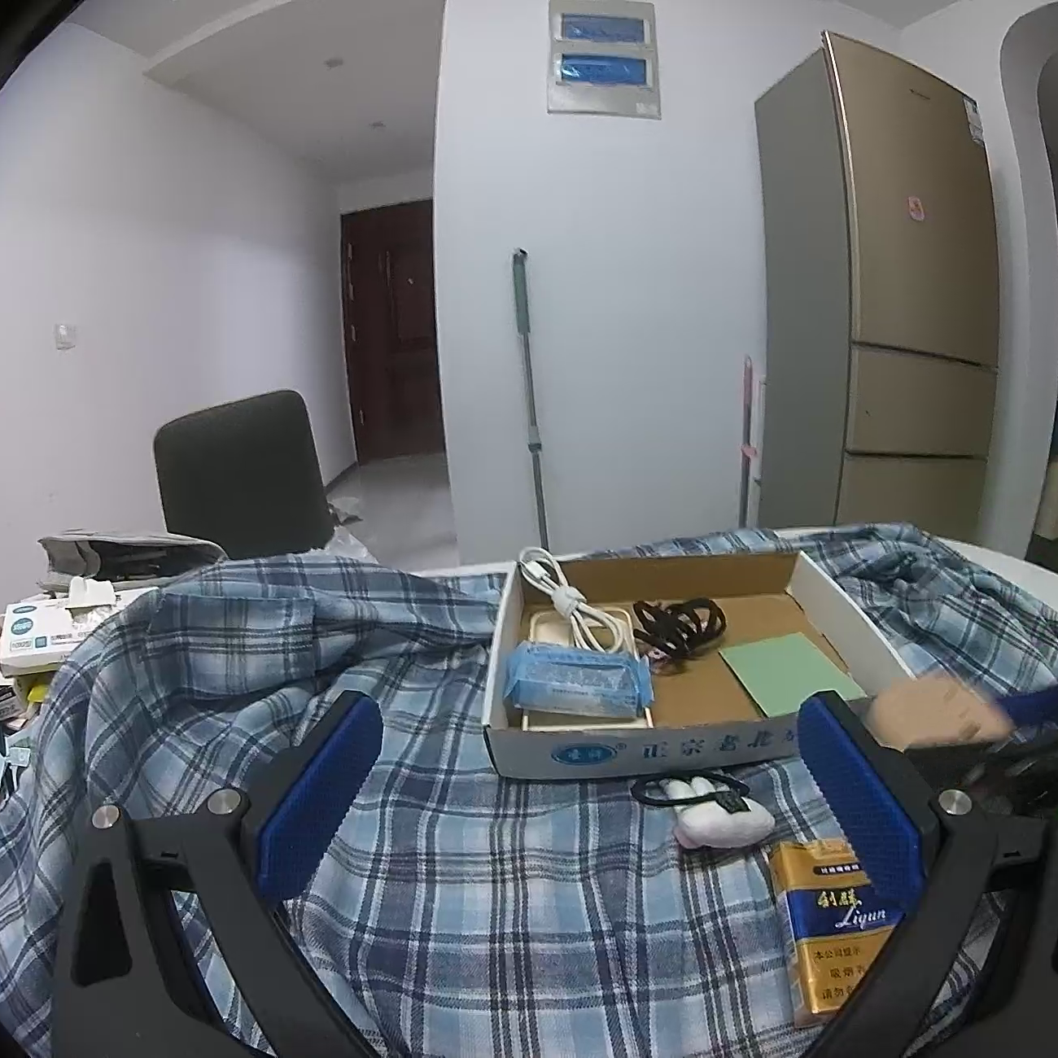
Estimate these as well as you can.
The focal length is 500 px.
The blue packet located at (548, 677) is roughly 3.7 cm across.
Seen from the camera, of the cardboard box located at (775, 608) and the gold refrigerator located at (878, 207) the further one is the gold refrigerator.
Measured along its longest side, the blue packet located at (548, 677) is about 8.3 cm.
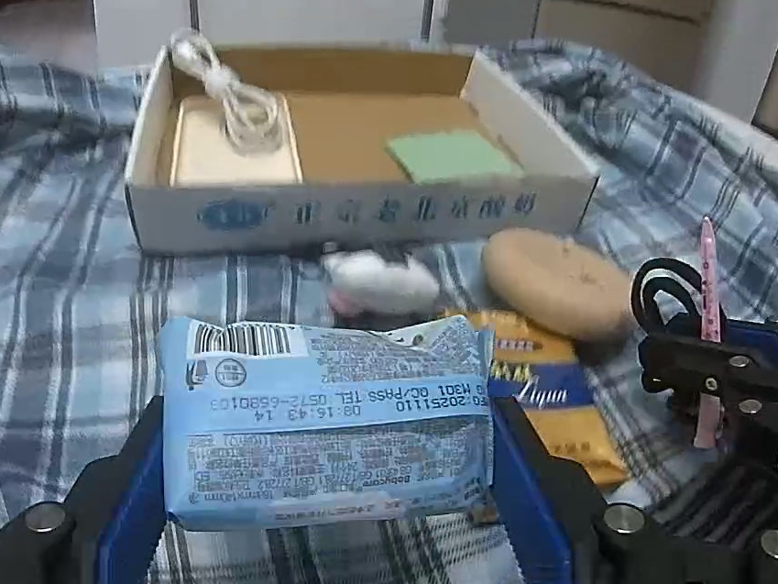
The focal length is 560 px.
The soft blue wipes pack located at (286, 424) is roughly 3.8 cm across.
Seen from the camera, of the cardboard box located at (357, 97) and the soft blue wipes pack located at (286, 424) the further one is the cardboard box.
